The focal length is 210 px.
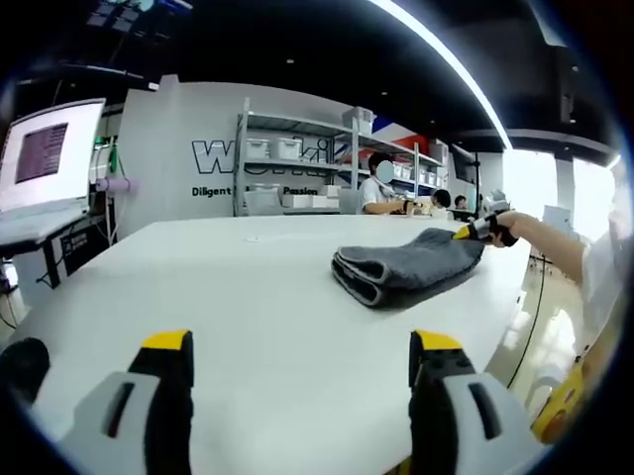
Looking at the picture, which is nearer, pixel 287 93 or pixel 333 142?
pixel 287 93

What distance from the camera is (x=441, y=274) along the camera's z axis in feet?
0.964

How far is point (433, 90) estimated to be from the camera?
2512mm

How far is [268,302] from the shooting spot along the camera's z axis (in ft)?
0.893

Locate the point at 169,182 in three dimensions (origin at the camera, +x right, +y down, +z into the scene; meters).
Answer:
(-1.713, -0.680, 2.004)

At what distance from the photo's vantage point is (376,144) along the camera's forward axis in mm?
3090

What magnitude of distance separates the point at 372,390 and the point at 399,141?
15.203ft

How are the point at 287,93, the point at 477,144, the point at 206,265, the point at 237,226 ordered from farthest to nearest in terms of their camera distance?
1. the point at 477,144
2. the point at 287,93
3. the point at 237,226
4. the point at 206,265

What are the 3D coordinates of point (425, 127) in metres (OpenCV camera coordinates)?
(2.648, -2.662, 3.916)

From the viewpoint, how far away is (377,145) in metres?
3.127

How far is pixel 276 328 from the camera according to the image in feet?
0.707

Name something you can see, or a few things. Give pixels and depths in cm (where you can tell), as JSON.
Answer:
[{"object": "lit monitor", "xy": [51, 153]}, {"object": "wide white matte table", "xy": [248, 317], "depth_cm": 23.2}, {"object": "table stand grey metal shelves", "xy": [287, 163], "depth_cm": 234.6}]

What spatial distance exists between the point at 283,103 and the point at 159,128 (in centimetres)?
177.2

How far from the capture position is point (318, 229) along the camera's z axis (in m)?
0.855

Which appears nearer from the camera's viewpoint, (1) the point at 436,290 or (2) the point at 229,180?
(1) the point at 436,290

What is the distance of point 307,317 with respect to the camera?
0.241 m

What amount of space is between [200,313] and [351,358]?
0.188 m

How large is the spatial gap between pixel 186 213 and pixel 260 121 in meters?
1.459
